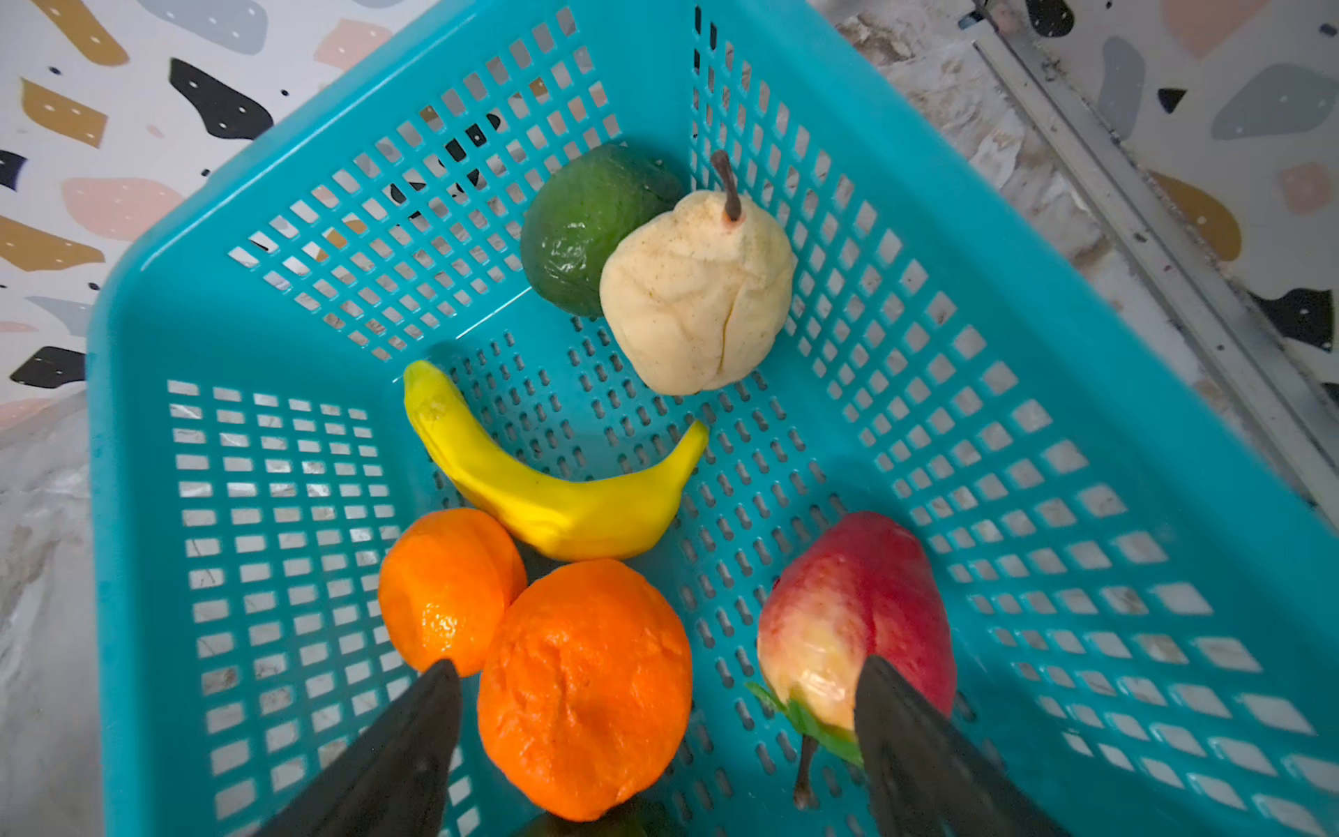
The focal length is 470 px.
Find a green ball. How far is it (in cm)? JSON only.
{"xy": [587, 225], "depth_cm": 18.9}
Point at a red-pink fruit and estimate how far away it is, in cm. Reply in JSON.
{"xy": [855, 608], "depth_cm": 14.2}
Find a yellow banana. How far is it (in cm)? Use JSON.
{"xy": [551, 501], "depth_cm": 18.7}
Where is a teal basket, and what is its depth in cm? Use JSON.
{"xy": [131, 305], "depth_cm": 17.6}
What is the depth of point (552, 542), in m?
0.185
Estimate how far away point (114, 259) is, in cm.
28.9
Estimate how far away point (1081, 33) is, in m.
0.249
